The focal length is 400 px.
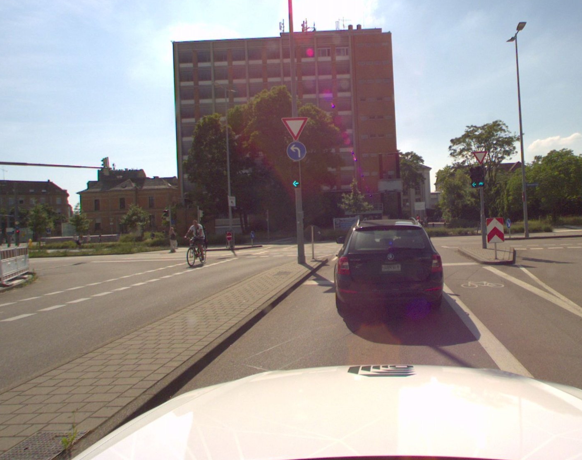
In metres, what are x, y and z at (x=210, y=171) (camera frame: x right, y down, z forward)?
(-9.34, -7.28, 52.62)

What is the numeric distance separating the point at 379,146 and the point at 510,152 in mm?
24500

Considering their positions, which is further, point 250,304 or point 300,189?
point 300,189

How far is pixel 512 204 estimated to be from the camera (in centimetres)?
4213

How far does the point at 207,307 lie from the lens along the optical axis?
6.97 metres

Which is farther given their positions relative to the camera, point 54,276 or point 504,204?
point 504,204

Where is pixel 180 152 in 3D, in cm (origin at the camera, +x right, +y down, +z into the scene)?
(-2043, -1492, 8371)

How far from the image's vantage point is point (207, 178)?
51.9 m

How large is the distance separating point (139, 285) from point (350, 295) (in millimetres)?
7893

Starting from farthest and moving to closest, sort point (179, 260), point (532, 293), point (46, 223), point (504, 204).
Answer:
point (46, 223) > point (504, 204) > point (179, 260) > point (532, 293)

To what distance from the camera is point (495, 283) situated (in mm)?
7900

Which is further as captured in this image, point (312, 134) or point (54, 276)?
point (312, 134)

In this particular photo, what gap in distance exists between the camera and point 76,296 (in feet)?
35.2

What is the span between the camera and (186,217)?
71090 millimetres

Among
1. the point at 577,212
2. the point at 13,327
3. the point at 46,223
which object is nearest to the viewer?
the point at 13,327

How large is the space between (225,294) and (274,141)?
44.9 metres

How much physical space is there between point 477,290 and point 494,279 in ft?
4.41

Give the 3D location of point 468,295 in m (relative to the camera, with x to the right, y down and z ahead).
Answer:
(3.35, 1.22, 7.07)

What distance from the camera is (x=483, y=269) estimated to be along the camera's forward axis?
10.1 metres

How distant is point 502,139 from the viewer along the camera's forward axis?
60.5m

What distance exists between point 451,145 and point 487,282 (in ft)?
200

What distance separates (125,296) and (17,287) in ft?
20.6

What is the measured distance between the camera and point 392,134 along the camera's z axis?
7568 centimetres
